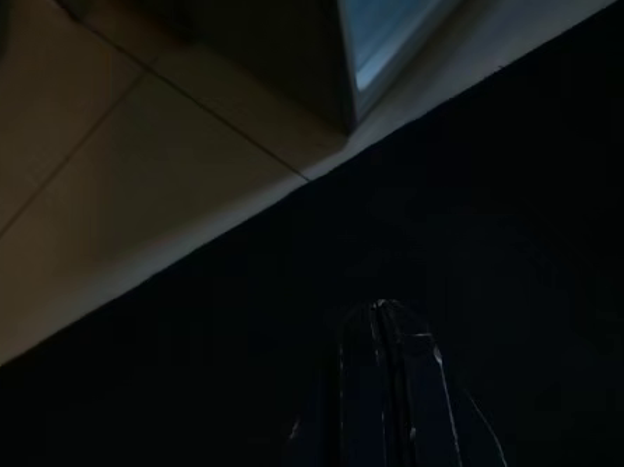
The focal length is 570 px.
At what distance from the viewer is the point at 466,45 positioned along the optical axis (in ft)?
2.51

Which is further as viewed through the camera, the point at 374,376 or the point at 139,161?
the point at 139,161

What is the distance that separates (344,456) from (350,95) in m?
0.62

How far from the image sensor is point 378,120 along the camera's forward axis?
754mm

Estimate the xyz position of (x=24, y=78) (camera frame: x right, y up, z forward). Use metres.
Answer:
(-0.437, 0.235, 0.890)

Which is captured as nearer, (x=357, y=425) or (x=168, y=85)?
(x=357, y=425)

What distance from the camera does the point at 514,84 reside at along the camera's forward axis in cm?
73.8

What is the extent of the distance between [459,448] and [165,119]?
0.82 m

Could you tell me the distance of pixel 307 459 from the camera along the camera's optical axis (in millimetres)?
73

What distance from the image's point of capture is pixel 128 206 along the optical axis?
0.80 m

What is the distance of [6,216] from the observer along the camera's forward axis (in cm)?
83.4

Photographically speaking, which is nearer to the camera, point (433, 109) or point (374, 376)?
point (374, 376)

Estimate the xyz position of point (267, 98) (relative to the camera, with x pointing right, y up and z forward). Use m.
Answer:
(-0.060, 0.188, 0.802)

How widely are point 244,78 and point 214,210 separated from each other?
0.20 meters

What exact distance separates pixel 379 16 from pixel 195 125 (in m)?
0.30

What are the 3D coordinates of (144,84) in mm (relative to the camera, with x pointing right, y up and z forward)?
(-246, 220, 856)

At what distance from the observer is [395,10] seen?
67.7 cm

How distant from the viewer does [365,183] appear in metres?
0.73

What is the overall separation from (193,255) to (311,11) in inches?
14.20

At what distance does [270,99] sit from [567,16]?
16.57 inches

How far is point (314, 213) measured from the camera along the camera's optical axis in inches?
28.92
